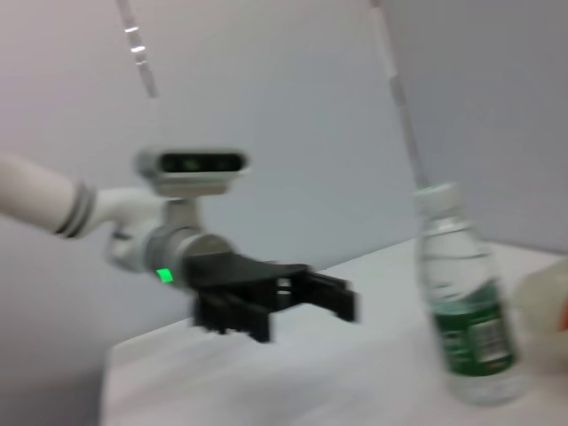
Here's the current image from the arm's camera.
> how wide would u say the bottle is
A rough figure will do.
6 centimeters.
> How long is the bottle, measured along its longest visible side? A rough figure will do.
18 centimeters.
